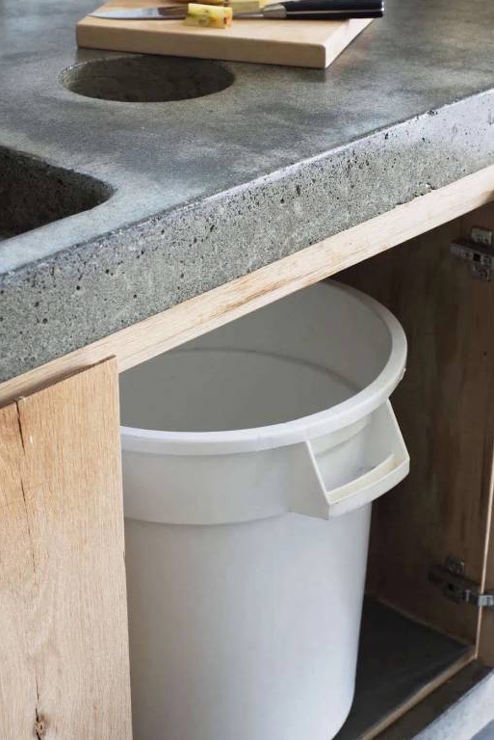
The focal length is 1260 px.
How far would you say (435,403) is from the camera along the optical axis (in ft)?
5.27

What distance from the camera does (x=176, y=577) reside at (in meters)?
1.33

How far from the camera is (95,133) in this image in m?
1.17

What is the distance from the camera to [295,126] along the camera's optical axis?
3.85ft

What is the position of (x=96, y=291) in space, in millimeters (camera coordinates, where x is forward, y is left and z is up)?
(949, 113, 59)

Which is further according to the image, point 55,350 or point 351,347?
point 351,347

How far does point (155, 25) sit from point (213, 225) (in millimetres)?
462

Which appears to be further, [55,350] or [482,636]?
[482,636]

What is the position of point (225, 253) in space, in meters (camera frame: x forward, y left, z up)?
(1.05, 0.02, 0.10)

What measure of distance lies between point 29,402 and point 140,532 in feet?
1.37

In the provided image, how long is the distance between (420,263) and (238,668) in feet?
1.77

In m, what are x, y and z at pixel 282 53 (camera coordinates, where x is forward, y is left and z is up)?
(1.34, -0.04, 0.34)

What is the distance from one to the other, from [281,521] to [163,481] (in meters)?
0.15

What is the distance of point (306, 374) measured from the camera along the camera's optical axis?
162 cm

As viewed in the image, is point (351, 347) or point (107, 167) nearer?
point (107, 167)

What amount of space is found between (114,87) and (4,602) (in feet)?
2.22

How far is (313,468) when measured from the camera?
1227 millimetres

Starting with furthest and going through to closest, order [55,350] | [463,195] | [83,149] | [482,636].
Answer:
[482,636], [463,195], [83,149], [55,350]

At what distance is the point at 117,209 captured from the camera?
0.99 metres

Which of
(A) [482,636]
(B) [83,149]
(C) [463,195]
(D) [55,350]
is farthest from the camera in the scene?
(A) [482,636]

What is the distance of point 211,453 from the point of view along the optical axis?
121 centimetres

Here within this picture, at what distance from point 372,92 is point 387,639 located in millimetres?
813

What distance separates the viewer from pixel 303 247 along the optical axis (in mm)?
1121
